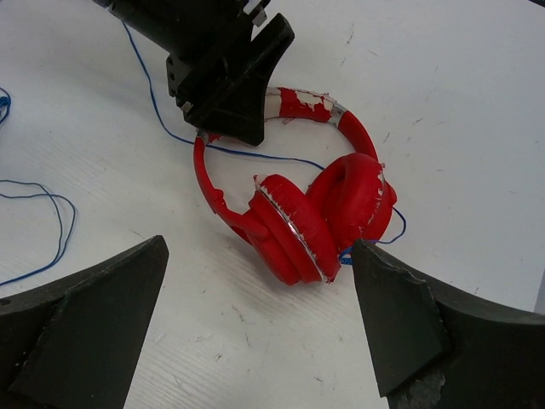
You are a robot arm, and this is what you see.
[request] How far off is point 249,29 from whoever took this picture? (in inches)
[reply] about 8.7 inches
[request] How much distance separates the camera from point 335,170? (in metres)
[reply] about 0.282 metres
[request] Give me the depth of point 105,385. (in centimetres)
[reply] about 9.5 centimetres
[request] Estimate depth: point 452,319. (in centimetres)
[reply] about 6.8 centimetres
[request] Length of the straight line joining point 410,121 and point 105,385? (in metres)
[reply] about 0.354 metres
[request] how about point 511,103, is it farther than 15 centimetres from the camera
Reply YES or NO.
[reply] YES
